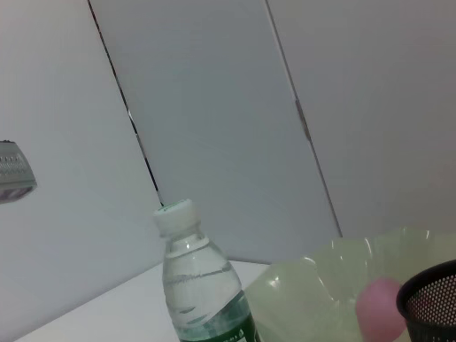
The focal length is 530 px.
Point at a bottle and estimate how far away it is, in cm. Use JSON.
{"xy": [212, 315], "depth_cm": 39.4}
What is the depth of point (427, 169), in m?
0.49
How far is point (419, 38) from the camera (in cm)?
45.2
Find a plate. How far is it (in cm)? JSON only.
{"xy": [313, 297], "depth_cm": 53.4}
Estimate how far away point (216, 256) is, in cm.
40.7
